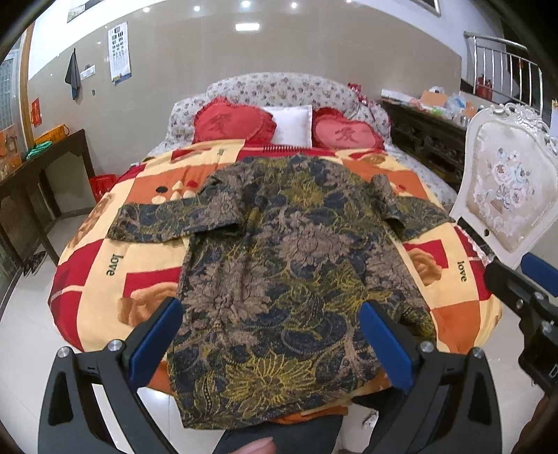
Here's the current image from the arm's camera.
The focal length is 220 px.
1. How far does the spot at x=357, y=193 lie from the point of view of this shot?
Roughly 48.8 cm.
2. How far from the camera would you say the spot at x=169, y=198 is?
Roughly 47.5 cm.
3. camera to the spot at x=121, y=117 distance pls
Roughly 112.6 cm.
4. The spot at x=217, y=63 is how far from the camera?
Roughly 100.6 cm.
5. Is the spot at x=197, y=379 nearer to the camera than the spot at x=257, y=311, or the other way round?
The spot at x=197, y=379.
